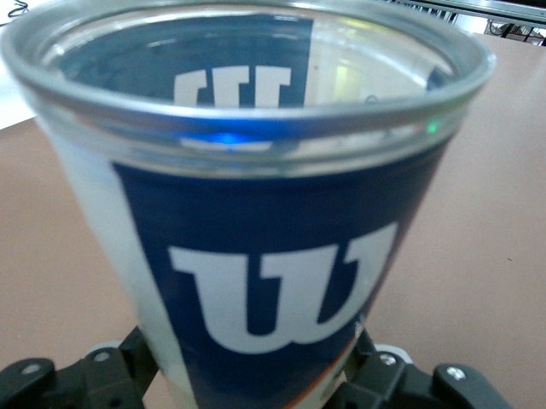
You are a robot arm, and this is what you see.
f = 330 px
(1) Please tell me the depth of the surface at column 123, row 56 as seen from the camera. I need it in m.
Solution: 0.135 meters
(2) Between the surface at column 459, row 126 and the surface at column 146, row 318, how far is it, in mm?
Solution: 430 millimeters
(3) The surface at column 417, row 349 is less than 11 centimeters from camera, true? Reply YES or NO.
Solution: NO
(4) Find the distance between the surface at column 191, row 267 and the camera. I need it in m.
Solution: 0.081 meters
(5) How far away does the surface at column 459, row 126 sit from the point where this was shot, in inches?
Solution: 16.1 inches
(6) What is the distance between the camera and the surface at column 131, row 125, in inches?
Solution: 3.6 inches
